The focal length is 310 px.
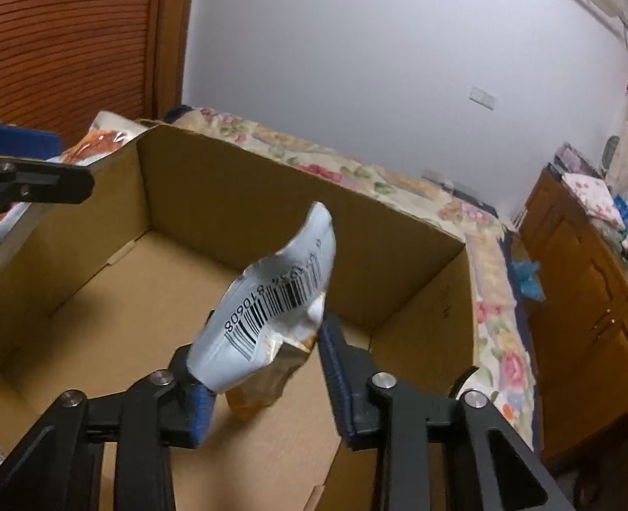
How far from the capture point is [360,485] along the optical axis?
14.5 centimetres

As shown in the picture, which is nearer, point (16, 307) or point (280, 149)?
point (16, 307)

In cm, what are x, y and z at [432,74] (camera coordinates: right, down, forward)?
(71.5, -100.9, 148.4)

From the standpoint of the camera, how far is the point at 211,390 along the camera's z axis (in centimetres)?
8.6

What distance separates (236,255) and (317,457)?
0.189m

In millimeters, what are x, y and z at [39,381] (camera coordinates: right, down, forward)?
(-203, 103, 154)

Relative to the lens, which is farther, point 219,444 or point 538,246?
point 538,246

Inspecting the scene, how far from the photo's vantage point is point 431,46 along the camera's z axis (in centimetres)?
137.8

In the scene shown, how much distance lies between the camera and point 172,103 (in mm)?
1800

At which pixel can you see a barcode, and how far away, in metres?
[275,303], 0.108 metres

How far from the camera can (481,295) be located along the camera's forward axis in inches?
32.00

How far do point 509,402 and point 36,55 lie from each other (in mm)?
1444

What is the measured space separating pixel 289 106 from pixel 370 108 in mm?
521

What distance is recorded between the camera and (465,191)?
6.097 feet

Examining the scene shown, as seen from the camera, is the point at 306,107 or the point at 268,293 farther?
the point at 306,107

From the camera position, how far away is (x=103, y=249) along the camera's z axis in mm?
246

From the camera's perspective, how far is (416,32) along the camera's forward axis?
1.350 metres

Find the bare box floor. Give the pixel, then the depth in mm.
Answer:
(118, 308), 227 mm

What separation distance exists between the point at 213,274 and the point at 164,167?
0.363 feet
